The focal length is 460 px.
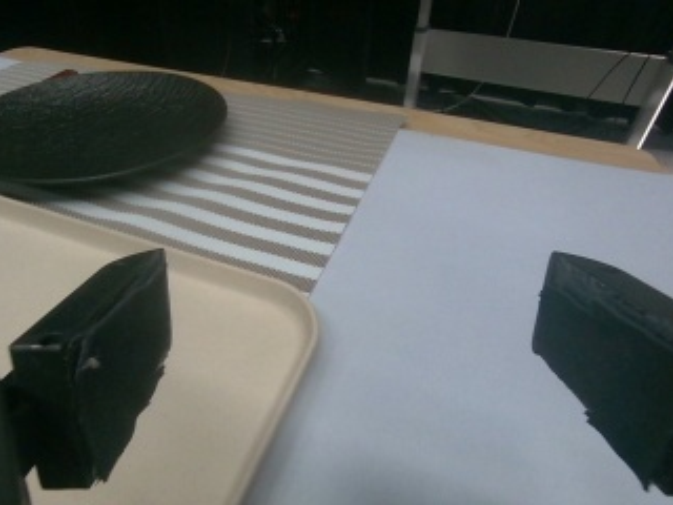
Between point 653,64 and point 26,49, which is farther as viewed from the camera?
point 653,64

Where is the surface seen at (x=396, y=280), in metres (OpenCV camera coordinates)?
(0.034, 0.016, 0.264)

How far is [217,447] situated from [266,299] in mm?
81

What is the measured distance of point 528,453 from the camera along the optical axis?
0.190 meters

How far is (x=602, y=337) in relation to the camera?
78mm

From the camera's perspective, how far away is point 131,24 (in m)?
1.441

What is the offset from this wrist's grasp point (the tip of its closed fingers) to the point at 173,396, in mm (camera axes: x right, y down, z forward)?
(-72, 56, 82)

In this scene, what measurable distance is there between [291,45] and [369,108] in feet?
5.415

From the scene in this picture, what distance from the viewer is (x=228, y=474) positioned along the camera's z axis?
172 mm

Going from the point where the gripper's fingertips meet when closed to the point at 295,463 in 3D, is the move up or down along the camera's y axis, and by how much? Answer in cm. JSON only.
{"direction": "down", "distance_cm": 7.7}

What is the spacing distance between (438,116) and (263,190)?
0.251m

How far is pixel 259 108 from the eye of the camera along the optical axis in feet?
1.434

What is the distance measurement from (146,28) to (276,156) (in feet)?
4.495

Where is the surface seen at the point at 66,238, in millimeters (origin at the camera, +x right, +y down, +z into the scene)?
(-165, -8, 268)

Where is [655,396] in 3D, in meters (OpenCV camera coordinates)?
(0.046, 0.021, 0.069)

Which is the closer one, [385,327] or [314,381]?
[314,381]

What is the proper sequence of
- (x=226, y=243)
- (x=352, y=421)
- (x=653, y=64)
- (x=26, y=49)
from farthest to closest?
(x=653, y=64) > (x=26, y=49) > (x=226, y=243) > (x=352, y=421)

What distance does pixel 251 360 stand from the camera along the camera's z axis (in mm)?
212

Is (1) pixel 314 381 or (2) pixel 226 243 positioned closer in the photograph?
(1) pixel 314 381

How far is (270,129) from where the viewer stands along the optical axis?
1.325 feet

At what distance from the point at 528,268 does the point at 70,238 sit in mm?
277

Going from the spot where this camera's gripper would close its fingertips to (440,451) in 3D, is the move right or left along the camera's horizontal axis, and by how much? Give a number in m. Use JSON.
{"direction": "right", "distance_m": 0.041}

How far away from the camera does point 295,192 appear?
32.8 centimetres

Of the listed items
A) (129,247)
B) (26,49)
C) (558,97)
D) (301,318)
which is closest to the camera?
(301,318)

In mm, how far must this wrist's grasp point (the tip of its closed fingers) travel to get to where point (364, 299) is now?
141

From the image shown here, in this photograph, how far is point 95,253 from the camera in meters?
0.261

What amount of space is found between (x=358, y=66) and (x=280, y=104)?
1.382 m
